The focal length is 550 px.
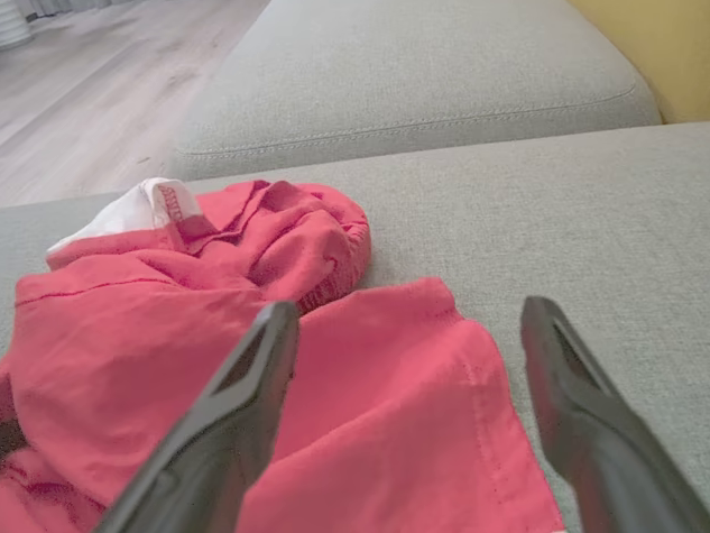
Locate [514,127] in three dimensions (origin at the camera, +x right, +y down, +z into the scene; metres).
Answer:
(0.167, -0.146, 0.568)

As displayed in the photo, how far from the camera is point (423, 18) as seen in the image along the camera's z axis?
0.739m

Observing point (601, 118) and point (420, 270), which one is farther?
point (601, 118)

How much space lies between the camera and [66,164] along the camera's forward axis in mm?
1573

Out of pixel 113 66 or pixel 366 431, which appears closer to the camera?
pixel 366 431

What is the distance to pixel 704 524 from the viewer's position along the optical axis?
0.059 m

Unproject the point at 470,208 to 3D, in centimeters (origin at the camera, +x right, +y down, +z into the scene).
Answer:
(7.2, -3.6, 33.9)

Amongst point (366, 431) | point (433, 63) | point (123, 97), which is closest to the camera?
point (366, 431)

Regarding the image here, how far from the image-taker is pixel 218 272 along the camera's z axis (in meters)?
0.230

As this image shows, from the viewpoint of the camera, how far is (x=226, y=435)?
0.080 metres

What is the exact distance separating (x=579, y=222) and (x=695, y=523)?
0.889 ft

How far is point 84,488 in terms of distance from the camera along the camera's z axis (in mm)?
186

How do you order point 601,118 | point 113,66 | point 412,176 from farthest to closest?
point 113,66
point 601,118
point 412,176

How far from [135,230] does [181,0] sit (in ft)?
11.750

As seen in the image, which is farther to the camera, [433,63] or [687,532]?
[433,63]

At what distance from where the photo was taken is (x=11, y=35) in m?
3.030

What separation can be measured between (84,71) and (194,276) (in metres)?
2.530

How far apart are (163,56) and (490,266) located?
93.51 inches

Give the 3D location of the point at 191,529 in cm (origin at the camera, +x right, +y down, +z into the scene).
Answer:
(-2.0, 3.2, 6.8)

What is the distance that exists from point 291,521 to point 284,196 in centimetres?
16.2

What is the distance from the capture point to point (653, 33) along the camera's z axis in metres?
0.606

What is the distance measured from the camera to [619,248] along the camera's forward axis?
0.284 m

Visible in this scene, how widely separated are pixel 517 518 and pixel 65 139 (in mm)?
1875
